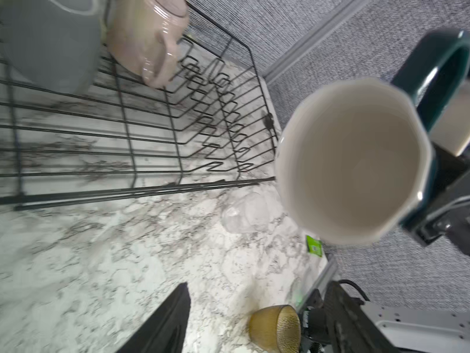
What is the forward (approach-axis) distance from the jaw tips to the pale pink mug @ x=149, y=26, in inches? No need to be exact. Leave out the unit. 11
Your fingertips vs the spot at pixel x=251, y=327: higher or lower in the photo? higher
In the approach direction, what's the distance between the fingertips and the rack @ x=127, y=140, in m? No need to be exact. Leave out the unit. 0.24
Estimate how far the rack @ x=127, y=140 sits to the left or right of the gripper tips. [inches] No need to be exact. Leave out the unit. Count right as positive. -8
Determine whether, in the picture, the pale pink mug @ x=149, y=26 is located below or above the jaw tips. above
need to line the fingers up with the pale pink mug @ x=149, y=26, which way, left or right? left
